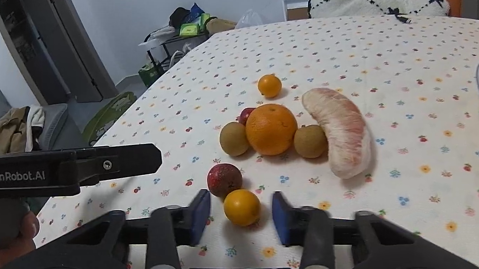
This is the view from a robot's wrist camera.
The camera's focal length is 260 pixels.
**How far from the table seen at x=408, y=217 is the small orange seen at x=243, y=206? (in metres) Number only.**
0.108

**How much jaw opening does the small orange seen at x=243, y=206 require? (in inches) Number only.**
0.9

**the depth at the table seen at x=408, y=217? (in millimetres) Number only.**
136

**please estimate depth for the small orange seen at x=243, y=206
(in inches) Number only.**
6.3

